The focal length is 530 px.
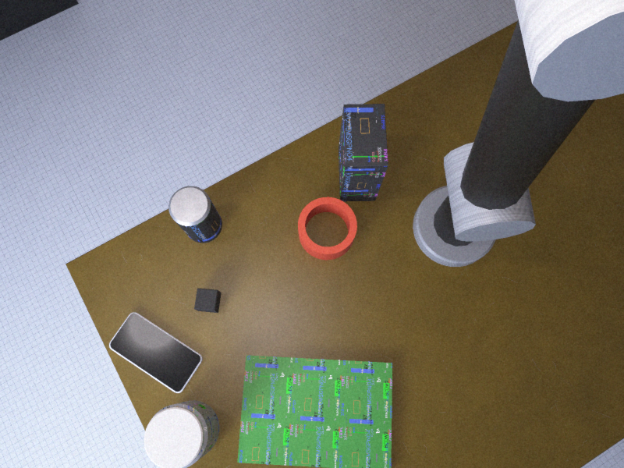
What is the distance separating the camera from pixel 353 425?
0.851 meters

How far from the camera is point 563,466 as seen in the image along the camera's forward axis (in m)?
0.848

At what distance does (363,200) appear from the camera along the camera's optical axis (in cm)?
95.7

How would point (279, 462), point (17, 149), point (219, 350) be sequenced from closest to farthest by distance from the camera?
1. point (279, 462)
2. point (219, 350)
3. point (17, 149)

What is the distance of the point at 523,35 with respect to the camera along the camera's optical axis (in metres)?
0.347

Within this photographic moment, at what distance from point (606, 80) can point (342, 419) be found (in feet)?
2.165

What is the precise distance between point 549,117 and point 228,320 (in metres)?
0.627

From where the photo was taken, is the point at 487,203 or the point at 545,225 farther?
the point at 545,225

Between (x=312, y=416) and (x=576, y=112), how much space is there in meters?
0.615

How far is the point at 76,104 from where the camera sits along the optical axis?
1.751 m

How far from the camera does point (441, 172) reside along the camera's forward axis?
3.194ft

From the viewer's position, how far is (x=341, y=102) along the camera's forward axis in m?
1.753

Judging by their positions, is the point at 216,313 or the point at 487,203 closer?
the point at 487,203

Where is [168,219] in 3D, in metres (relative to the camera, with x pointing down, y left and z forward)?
(-0.026, 0.258, 0.951)

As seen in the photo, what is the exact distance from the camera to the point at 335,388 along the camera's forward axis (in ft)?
2.838

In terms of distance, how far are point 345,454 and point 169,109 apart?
4.239 feet

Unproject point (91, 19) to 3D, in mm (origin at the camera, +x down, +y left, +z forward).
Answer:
(-740, 761, 1832)
